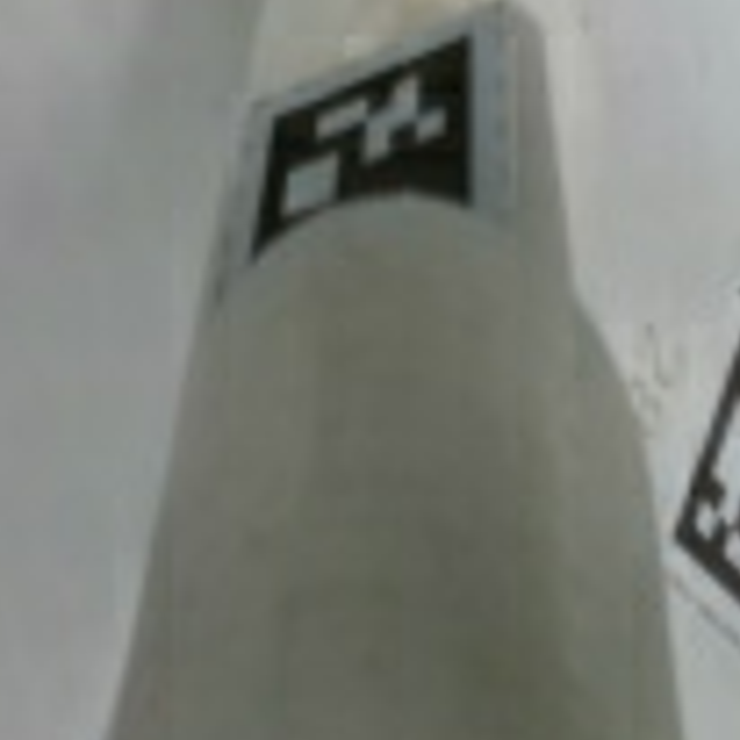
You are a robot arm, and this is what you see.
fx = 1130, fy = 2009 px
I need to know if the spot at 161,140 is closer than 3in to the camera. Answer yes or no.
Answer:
No.
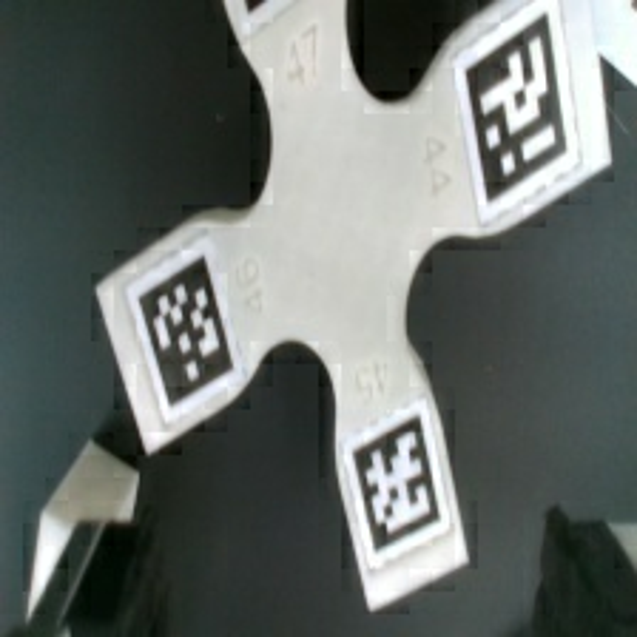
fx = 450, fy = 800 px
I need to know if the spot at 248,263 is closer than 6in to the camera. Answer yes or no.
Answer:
Yes.
